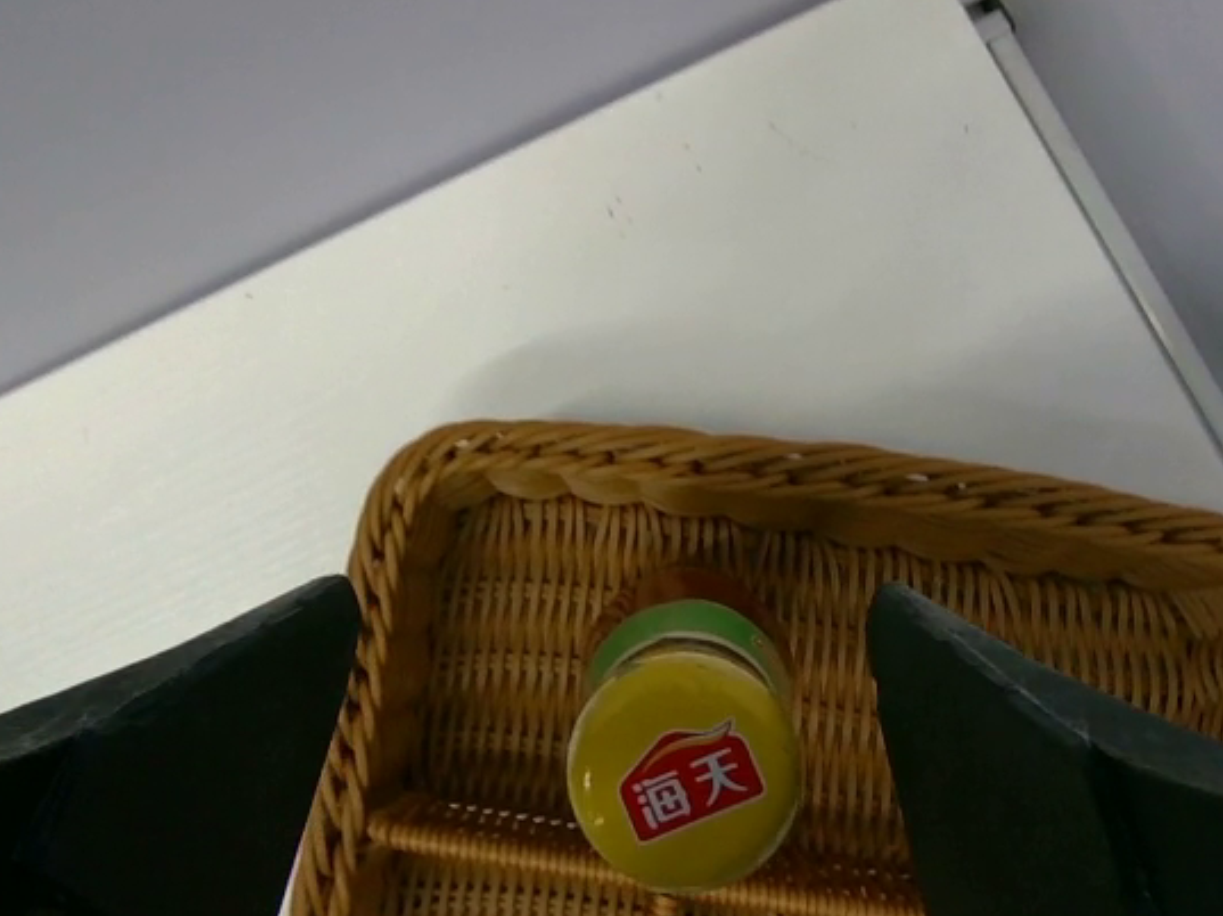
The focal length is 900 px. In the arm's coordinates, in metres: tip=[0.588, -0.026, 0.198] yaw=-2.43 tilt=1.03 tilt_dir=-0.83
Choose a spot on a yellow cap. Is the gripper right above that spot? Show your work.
Yellow cap: at (684, 750)
Where the gripper would land: (652, 615)
Error right in the picture ≈ 0.013 m
Error up in the picture ≈ -0.025 m
Picture right, in the arm's axes = (cos(yaw), sin(yaw)) = (cos(-2.43), sin(-2.43)) = (-0.757, -0.653)
Picture up, in the arm's axes = (-sin(yaw), cos(yaw)) = (0.653, -0.757)
Move = error right × picture right + error up × picture up = 0.013 × (-0.757, -0.653) + (-0.025) × (0.653, -0.757) = (-0.026, 0.010) m
New position = tip + move = (0.588, -0.026) + (-0.026, 0.010) = (0.562, -0.016) m
Length of the move = √((-0.026)² + 0.010²) = 0.028 m
Lined up (within 0.02 m)? 0.028 ≥ 0.02, so no
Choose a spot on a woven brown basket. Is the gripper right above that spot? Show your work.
Woven brown basket: at (456, 914)
Where the gripper would land: (652, 615)
Error right in the picture ≈ -0.066 m
Error up in the picture ≈ -0.101 m
Picture right, in the arm's axes = (cos(yaw), sin(yaw)) = (cos(-2.43), sin(-2.43)) = (-0.757, -0.653)
Picture up, in the arm's axes = (-sin(yaw), cos(yaw)) = (0.653, -0.757)
Move = error right × picture right + error up × picture up = -0.066 × (-0.757, -0.653) + (-0.101) × (0.653, -0.757) = (-0.016, 0.120) m
New position = tip + move = (0.588, -0.026) + (-0.016, 0.120) = (0.572, 0.094) m
Length of the move = √((-0.016)² + 0.120²) = 0.121 m
Lined up (within 0.02 m)? 0.121 ≥ 0.02, so no
